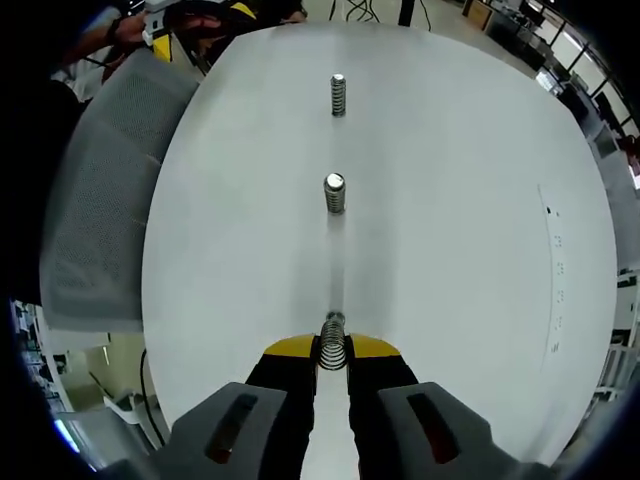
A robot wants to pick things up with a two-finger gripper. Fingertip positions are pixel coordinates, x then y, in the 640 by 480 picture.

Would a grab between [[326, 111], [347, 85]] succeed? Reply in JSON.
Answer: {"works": true}

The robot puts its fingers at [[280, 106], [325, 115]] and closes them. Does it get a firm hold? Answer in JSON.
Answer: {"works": false, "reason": "misses"}

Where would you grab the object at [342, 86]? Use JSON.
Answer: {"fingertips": [[318, 107], [356, 88]]}

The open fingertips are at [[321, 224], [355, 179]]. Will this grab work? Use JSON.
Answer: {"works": true}

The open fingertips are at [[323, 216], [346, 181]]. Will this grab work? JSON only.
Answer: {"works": true}

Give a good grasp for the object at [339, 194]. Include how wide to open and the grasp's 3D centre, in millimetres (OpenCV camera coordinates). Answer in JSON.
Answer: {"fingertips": [[312, 199], [356, 198]], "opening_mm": 36, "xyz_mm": [4, -38, 171]}

